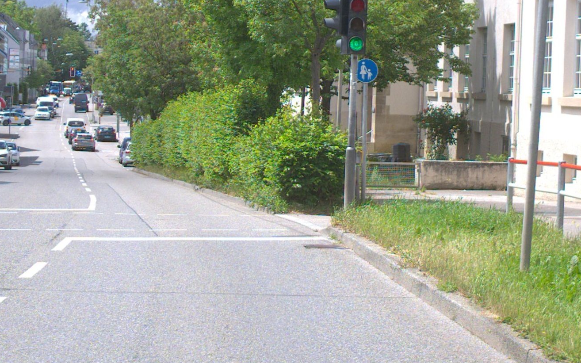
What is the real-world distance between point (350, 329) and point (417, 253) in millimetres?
4378

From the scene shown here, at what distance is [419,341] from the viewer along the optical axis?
35.0 ft

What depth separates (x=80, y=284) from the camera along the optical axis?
1385 centimetres

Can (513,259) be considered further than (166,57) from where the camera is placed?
No

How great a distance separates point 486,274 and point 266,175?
16125mm

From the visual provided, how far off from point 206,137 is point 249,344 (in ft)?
103

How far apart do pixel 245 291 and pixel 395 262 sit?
2.16 m

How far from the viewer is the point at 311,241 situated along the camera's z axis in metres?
19.1

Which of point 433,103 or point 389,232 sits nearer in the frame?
point 389,232

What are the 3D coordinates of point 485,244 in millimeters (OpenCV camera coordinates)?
(1998, 636, 15600)

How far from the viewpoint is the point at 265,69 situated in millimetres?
32307

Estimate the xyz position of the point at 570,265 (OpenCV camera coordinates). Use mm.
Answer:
(2229, 666, 12173)

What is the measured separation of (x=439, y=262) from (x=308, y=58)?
62.5ft

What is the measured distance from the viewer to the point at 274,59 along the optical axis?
32.4 metres

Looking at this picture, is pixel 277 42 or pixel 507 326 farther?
pixel 277 42

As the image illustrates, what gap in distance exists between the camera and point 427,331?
11.3 m

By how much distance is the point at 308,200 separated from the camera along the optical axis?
85.3 ft

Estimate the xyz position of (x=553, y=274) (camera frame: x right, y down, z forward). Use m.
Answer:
(2.01, 0.71, 11.71)

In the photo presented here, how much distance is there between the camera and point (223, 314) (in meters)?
12.0

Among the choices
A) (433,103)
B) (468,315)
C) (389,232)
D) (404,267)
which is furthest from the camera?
(433,103)

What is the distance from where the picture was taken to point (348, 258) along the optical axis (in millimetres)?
17002

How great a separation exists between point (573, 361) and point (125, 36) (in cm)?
6557

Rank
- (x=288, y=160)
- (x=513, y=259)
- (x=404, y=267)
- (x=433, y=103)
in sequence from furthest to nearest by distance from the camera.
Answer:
1. (x=433, y=103)
2. (x=288, y=160)
3. (x=404, y=267)
4. (x=513, y=259)
